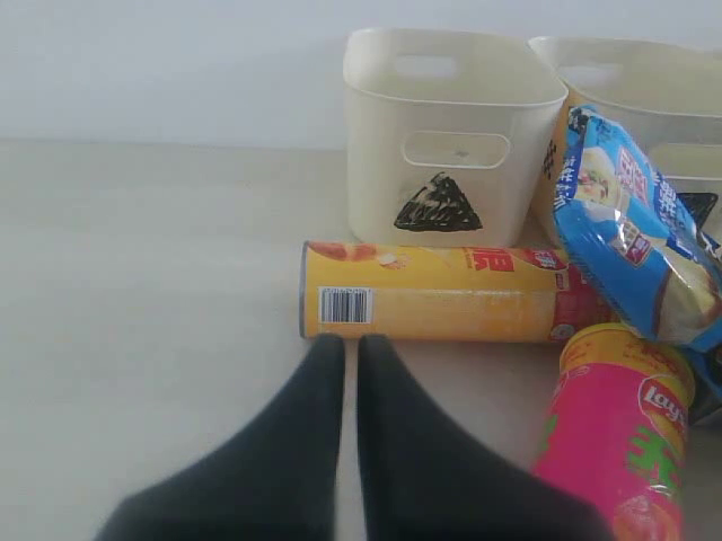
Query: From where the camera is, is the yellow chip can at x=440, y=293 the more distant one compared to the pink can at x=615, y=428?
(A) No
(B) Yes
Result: B
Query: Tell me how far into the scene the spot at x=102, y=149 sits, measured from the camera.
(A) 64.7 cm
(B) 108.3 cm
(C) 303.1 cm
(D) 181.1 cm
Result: A
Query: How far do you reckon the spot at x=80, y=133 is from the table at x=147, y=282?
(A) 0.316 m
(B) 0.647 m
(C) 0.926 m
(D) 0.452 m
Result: A
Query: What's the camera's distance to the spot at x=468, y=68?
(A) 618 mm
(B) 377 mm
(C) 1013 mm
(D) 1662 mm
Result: A
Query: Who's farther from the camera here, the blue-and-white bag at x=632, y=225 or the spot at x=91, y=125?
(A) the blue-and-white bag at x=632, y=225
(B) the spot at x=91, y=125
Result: B
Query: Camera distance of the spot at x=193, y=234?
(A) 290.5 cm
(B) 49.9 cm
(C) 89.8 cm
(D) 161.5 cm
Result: B
